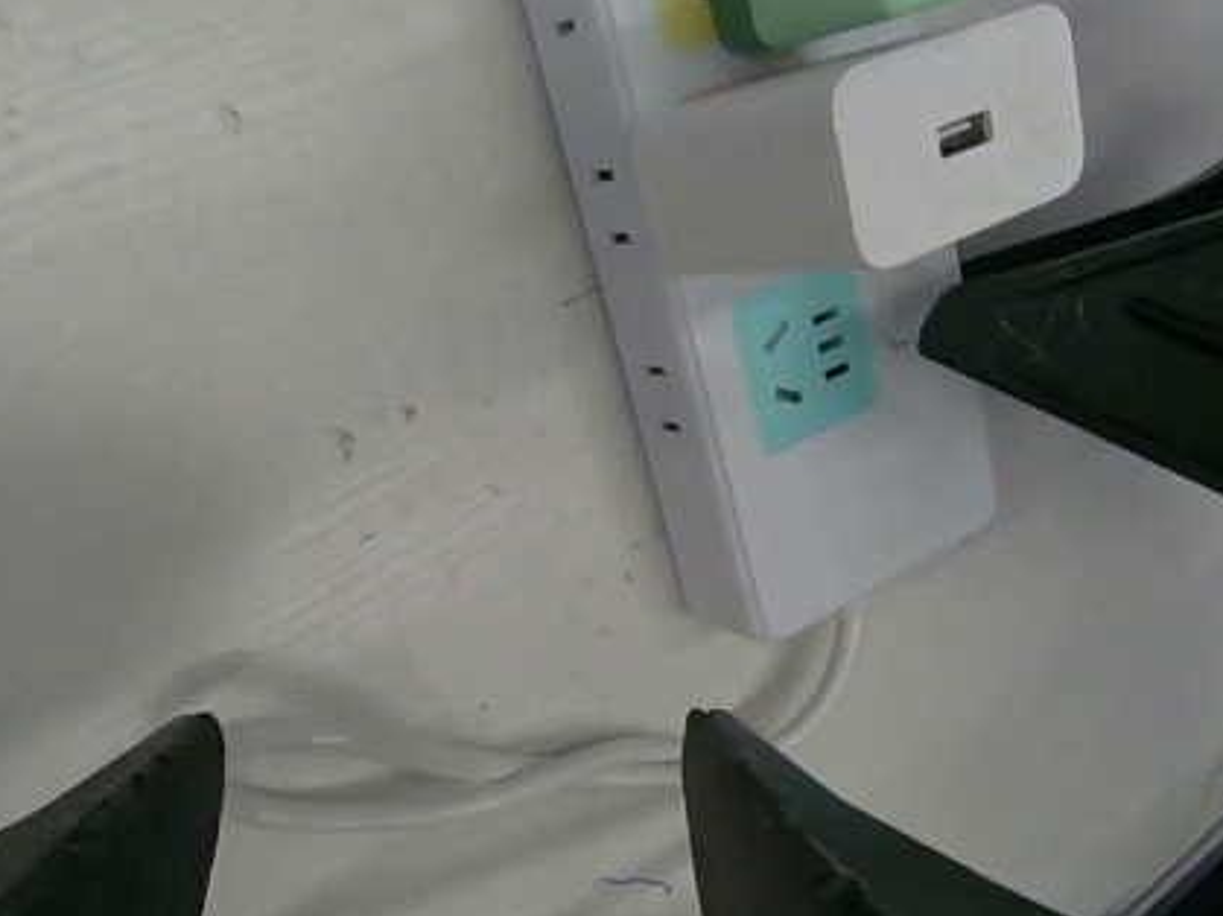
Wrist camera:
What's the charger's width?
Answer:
0.033 m
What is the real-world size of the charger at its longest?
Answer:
0.075 m
